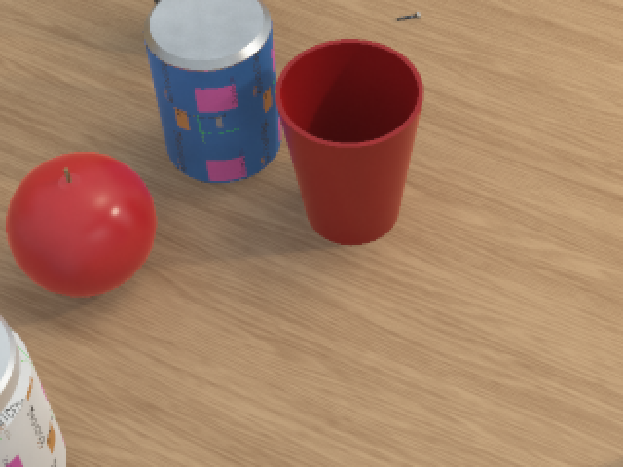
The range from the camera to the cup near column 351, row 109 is 73 cm.
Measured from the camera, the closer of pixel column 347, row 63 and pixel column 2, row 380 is pixel column 2, row 380.
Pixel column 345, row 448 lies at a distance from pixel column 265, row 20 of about 25 cm.
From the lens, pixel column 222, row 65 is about 69 cm away.
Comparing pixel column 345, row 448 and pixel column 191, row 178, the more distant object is pixel column 191, row 178.
